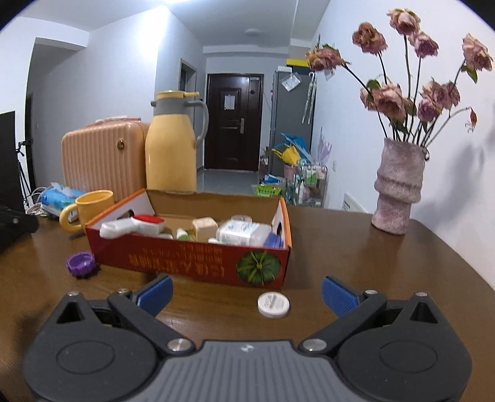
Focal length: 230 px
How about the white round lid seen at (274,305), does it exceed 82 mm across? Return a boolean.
false
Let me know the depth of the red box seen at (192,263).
The red box seen at (192,263) sits about 314 mm away.
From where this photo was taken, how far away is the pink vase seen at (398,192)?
Approximately 475 mm.
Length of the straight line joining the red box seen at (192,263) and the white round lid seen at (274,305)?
Just about 126 mm.
